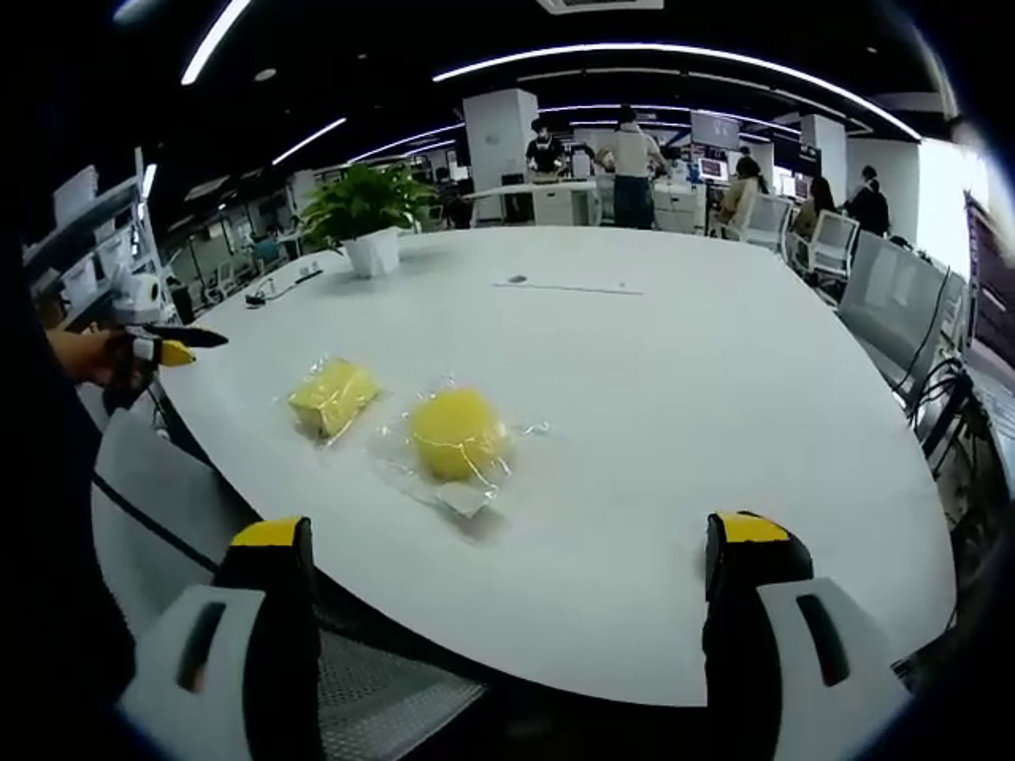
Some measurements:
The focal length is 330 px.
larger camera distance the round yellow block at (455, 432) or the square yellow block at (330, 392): The square yellow block
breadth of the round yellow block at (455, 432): 7.8 centimetres
